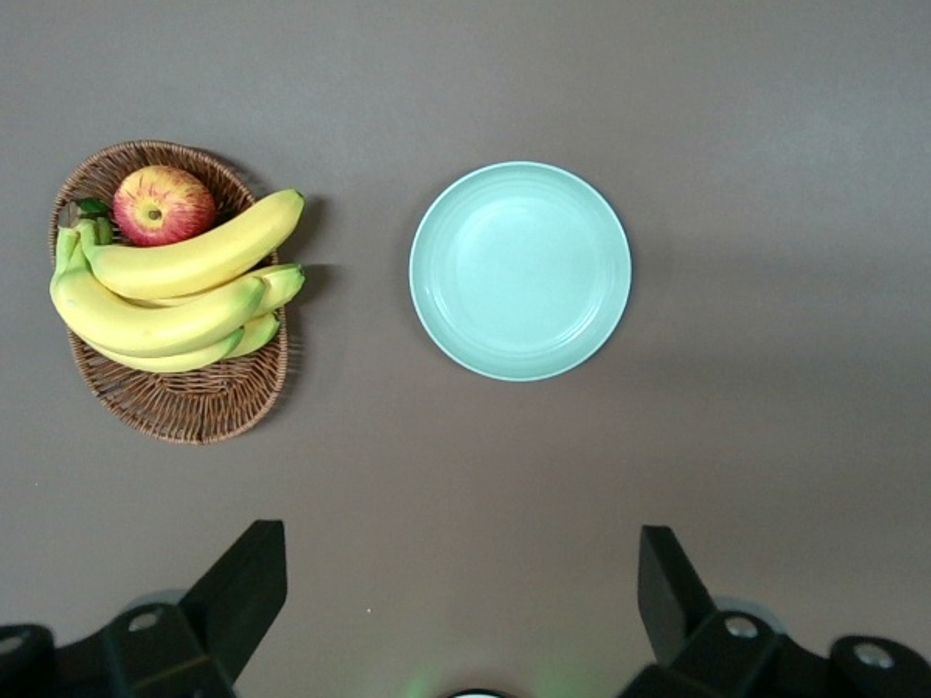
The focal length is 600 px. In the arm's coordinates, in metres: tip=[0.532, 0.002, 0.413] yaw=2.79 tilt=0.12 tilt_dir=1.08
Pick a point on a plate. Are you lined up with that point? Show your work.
Plate: at (519, 269)
Where the gripper would land: (497, 309)
Gap right in the image: about 0.020 m
Gap up in the image: about 0.038 m
Image right, in the arm's axes = (cos(yaw), sin(yaw)) = (cos(2.79), sin(2.79)) = (-0.939, 0.344)
Image up, in the arm's axes = (-sin(yaw), cos(yaw)) = (-0.344, -0.939)
Move = gap right * image right + gap up * image up = 0.020 * (-0.939, 0.344) + 0.038 * (-0.344, -0.939) = (-0.032, -0.029) m
Target = tip + move = (0.532, 0.002) + (-0.032, -0.029) = (0.500, -0.027) m
Distance to move = sqrt((-0.032)^2 + (-0.029)^2) = 0.043 m
Lined up (within 0.02 m)? 0.043 >= 0.02, so no
